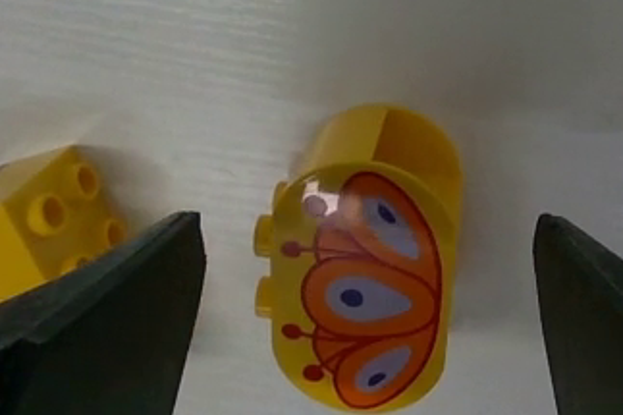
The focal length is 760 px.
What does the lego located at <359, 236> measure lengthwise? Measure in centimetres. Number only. 6.8
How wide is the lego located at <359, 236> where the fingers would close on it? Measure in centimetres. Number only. 4.2
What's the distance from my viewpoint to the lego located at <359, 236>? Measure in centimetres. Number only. 15.0
